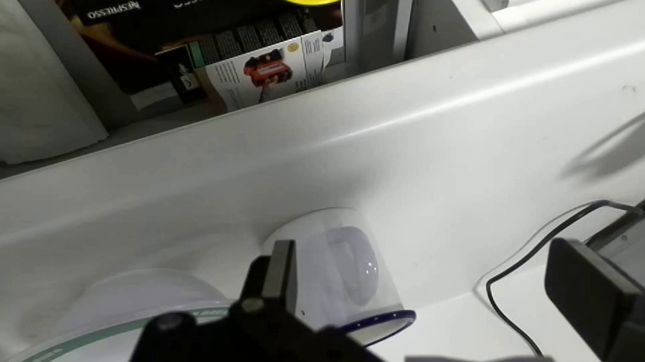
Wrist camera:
Prompt: What depth does the camera see the black Nespresso box at pixel (171, 28) at, in m?
Response: about 0.379 m

Prompt: What depth does the camera see the surface at (15, 64) at, in m?
Response: about 0.343 m

Prompt: What depth does the camera see the surface at (537, 171) at, in m?
Response: about 0.375 m

Prompt: What depth does the camera see the surface at (538, 142) at, in m?
Response: about 0.324 m

Prompt: What depth does the camera see the surface at (411, 224) at, in m?
Response: about 0.383 m

Prompt: What depth does the camera see the surface at (201, 157) at, in m?
Response: about 0.236 m

Prompt: Depth of the surface at (472, 77) from the viewer, in m?
Response: about 0.254 m

